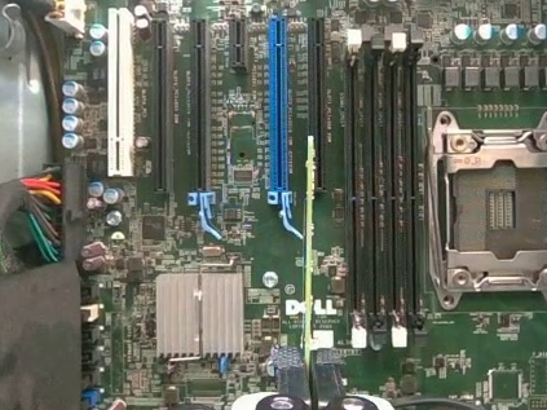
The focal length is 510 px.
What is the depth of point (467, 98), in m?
0.27
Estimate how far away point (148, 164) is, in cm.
27.0
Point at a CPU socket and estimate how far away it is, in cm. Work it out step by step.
Pixel: (502, 208)
Opposite edges: (501, 130), (503, 292)
Apparent span = √((503 - 501)² + (292 - 130)²) = 162 px
Actual span ≈ 8.4 cm
Distance from the camera = focal length × actual span / apparent span = 510 × 8.4 / 162 = 26.4 cm
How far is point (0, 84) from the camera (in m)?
0.23
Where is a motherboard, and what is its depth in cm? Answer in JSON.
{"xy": [516, 377], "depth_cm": 26.6}
